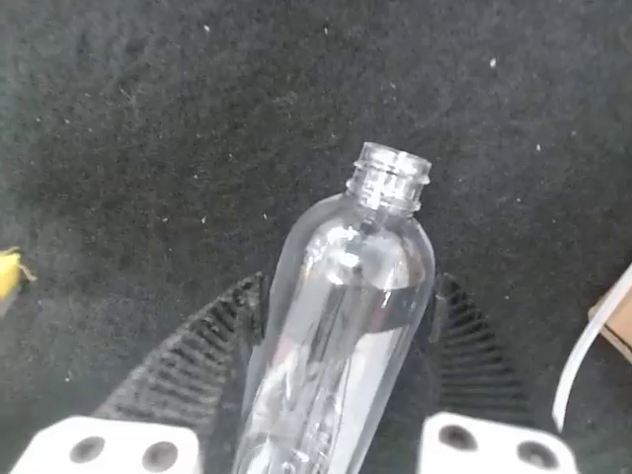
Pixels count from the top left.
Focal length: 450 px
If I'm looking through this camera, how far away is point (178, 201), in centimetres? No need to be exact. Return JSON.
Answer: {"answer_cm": 14}
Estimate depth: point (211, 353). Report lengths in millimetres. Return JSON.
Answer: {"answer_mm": 97}
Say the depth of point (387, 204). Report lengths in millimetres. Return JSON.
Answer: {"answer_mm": 116}
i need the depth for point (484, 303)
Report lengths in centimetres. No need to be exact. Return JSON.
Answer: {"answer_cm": 14}
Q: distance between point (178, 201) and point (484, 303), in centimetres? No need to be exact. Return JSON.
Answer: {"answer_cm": 10}
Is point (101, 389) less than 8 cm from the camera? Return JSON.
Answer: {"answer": false}
